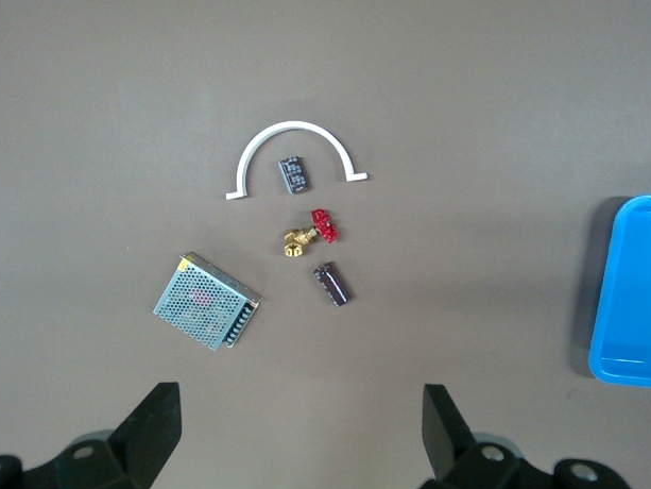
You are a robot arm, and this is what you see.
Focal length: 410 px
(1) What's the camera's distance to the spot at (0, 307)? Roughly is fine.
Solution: 26 inches.
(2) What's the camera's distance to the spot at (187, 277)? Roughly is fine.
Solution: 23 inches.
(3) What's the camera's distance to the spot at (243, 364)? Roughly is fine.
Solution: 25 inches.
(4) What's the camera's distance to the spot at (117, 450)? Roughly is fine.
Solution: 4 inches.
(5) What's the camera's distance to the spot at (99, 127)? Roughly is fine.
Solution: 24 inches.
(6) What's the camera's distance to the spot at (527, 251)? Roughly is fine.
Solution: 23 inches.
